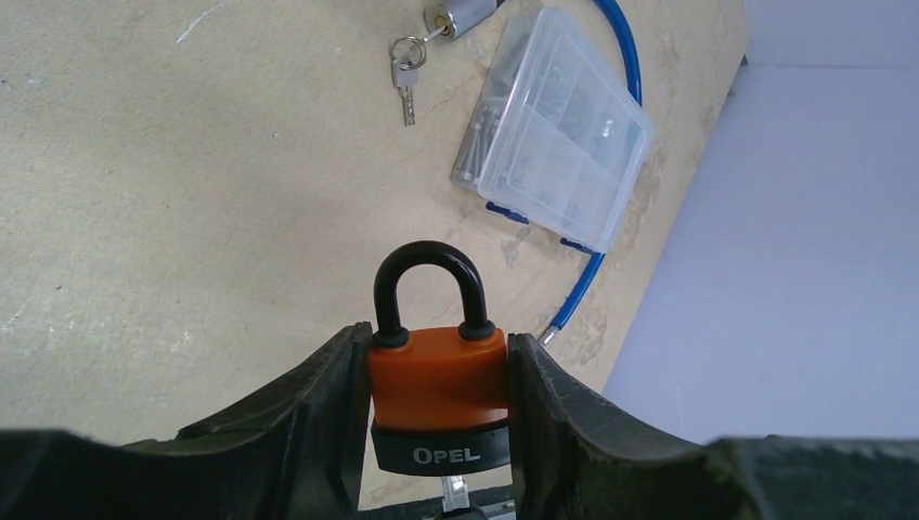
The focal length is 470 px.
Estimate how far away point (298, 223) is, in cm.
26.4
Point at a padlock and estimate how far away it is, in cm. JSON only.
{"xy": [438, 367], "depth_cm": 13.2}
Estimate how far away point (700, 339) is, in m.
0.671
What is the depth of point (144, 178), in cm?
20.5
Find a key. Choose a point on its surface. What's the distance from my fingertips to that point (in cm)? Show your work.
Where the fingertips would meet: pixel (441, 340), depth ~ 14.8 cm
Key: pixel (403, 75), depth ~ 28.1 cm
Ahead = object depth - fingertip depth = 28.1 - 14.8 = 13.3 cm
Right of the fingertips ~ -3.0 cm
Down from the fingertips ~ -13.9 cm
Straight-line distance = sqrt(ahead**2 + right**2 + down**2) = sqrt(13.3**2 + (-3.0)**2 + (-13.9)**2) = 19.5 cm
